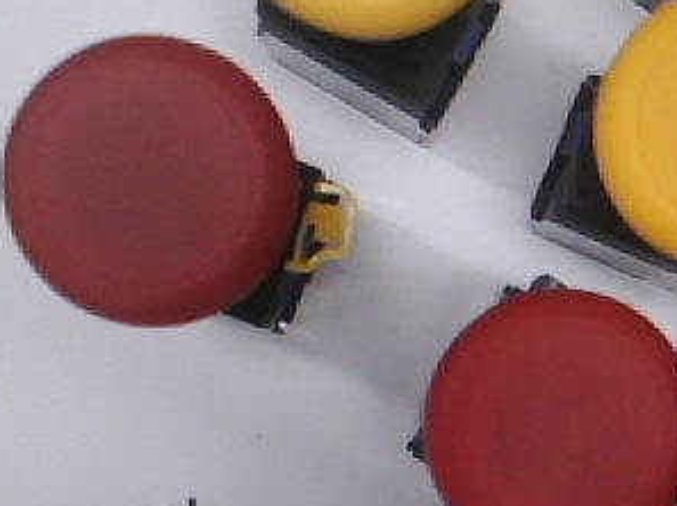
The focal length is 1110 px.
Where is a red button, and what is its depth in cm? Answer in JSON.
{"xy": [151, 185], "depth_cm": 14.7}
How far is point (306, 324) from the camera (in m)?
0.224
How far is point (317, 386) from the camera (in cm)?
22.4
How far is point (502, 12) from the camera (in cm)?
22.4
